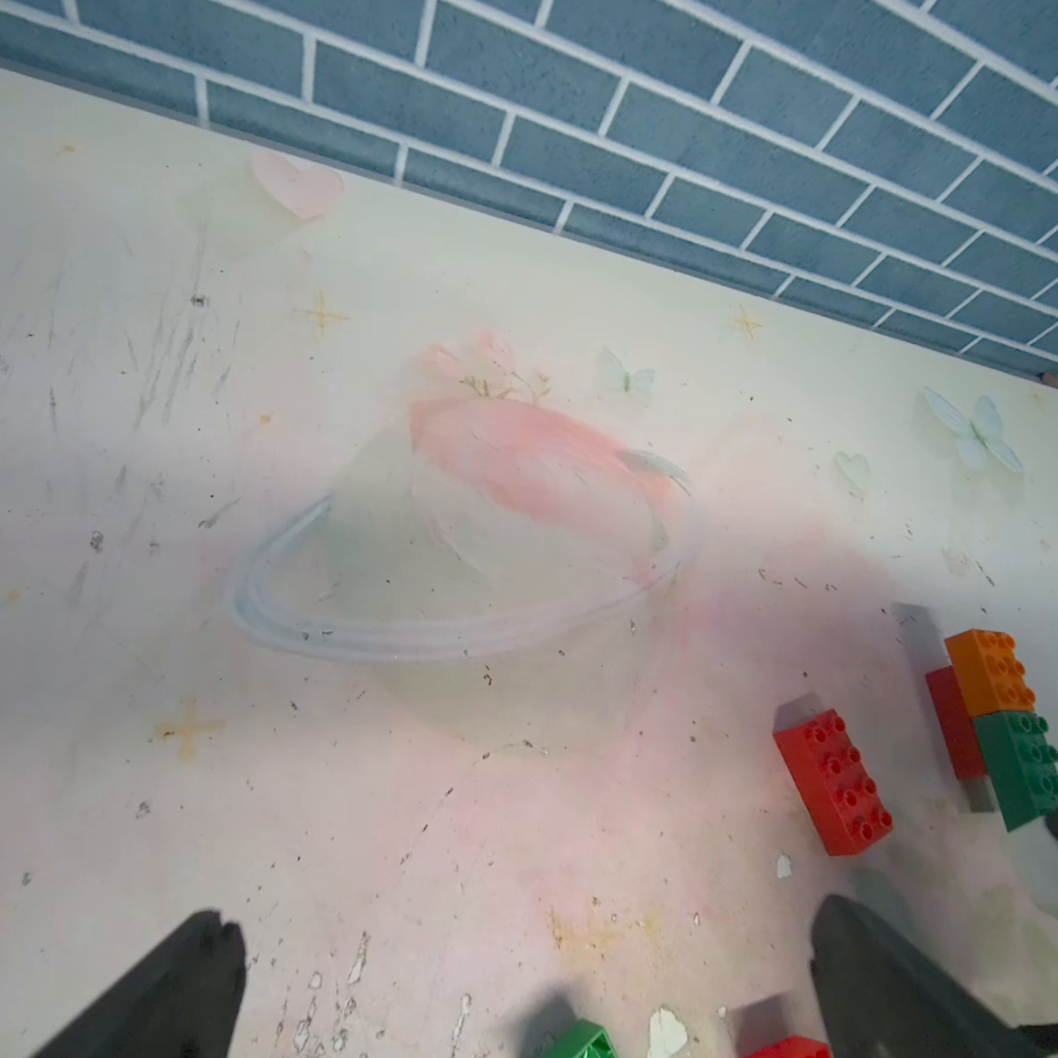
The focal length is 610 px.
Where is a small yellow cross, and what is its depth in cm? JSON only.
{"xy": [193, 726], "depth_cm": 23.7}
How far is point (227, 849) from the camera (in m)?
0.225
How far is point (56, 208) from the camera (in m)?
0.301
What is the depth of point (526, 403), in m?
0.361
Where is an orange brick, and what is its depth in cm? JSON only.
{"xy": [981, 651], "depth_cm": 36.8}
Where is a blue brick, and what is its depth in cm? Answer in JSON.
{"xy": [487, 56], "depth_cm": 36.0}
